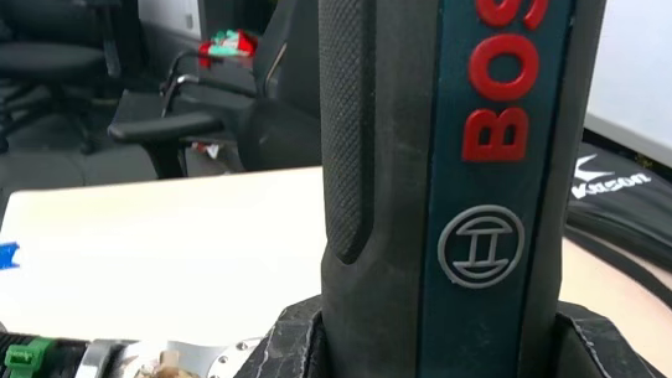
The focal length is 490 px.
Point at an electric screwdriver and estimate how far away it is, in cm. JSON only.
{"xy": [455, 61], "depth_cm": 5.6}
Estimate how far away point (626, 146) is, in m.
0.875
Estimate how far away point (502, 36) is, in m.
0.056
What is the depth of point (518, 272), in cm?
6.6
